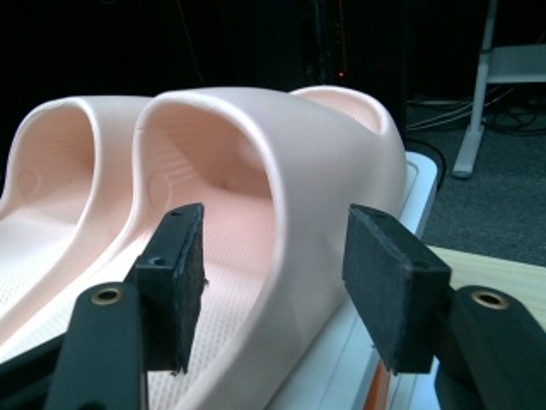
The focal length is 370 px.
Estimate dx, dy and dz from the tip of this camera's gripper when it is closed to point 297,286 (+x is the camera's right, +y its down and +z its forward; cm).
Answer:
(1.0, 2.1, 1.3)

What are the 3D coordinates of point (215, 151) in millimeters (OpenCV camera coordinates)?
(-31, -29, 199)

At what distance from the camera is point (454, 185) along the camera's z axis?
1.562 m

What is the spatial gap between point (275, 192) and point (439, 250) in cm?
36.3

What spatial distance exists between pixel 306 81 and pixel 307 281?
1617 millimetres

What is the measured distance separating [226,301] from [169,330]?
0.058m

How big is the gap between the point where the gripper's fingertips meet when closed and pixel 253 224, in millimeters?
62

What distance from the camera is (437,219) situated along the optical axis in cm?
142.2

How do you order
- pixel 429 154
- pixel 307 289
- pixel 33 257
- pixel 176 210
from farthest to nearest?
pixel 429 154
pixel 33 257
pixel 307 289
pixel 176 210

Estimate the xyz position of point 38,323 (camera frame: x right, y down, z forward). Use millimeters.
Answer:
(-87, 44, 130)

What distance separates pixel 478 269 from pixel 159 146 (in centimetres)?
36.2

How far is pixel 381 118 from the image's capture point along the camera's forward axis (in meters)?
0.195

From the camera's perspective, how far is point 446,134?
6.165 ft

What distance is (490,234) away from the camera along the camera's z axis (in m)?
1.320

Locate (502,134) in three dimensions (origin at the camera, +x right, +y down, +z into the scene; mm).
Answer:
(1041, -324, 1786)

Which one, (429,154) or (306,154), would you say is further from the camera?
(429,154)

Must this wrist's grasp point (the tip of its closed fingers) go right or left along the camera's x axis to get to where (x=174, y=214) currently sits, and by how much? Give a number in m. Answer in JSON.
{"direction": "left", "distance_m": 0.023}

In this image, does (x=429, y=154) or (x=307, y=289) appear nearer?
(x=307, y=289)

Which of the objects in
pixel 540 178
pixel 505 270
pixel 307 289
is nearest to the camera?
pixel 307 289

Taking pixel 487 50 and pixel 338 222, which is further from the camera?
pixel 487 50

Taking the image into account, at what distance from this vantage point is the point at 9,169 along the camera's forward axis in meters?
0.203

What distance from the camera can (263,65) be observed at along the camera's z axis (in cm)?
157.6

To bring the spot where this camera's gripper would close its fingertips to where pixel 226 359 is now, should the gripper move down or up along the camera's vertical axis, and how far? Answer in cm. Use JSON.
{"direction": "down", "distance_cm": 3.9}

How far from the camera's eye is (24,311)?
14.5 cm

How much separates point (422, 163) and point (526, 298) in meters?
0.232

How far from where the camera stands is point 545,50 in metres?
1.545

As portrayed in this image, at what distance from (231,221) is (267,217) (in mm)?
17
